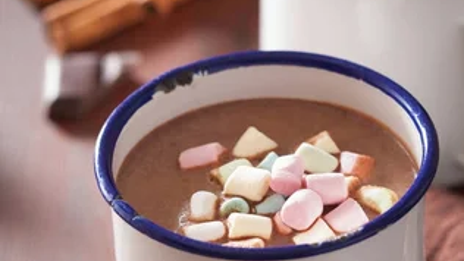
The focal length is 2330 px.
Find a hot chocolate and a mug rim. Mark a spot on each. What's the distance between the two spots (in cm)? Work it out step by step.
Hot chocolate: at (266, 172), depth ≈ 55.7 cm
Mug rim: at (247, 62), depth ≈ 57.6 cm
Gap across the image ≈ 2.8 cm
Depth gap = 57.6 − 55.7 = 1.9 cm
Total distance = √(gap across the image² + depth gap²) = √(2.8² + 1.9²) = 3.4 cm
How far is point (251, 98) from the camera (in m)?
0.584
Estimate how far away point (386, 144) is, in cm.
57.1
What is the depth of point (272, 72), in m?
0.579
